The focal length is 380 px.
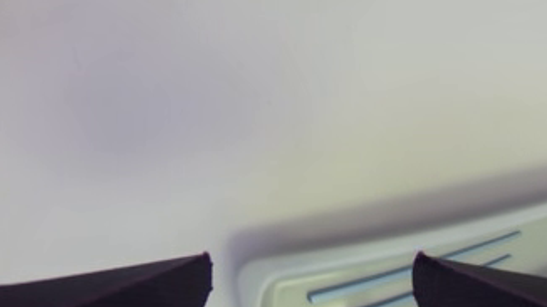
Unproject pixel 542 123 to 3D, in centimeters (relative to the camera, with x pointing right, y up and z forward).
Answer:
(23.6, 2.9, 27.6)

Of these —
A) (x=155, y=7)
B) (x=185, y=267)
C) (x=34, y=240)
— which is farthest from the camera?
(x=155, y=7)

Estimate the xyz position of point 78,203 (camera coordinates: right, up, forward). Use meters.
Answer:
(-0.126, -0.031, 0.221)

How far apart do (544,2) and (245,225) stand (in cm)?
36.8

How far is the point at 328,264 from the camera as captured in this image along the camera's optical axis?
0.646 ft

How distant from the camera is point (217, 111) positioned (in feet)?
0.793

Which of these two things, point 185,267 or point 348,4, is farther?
point 348,4

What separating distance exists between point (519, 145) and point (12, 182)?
15.20 inches

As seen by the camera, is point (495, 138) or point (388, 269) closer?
point (388, 269)

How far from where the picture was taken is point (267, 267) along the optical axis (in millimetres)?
197

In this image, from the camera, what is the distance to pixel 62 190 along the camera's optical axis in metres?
0.221

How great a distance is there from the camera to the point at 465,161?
0.259 metres

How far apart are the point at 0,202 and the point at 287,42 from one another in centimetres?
23.0

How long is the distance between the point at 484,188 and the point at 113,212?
0.263m

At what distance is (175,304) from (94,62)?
8.09 inches

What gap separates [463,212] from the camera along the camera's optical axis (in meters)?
0.253

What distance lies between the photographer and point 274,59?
0.252 m

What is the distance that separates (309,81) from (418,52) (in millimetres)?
91

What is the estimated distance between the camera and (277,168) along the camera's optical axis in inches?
9.48

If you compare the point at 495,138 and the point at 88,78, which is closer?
the point at 88,78

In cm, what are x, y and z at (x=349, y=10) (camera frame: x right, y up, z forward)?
(5.5, 10.7, 26.6)

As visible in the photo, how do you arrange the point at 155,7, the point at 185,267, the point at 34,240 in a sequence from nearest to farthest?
the point at 185,267 < the point at 34,240 < the point at 155,7

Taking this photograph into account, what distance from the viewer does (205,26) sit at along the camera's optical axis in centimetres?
25.0
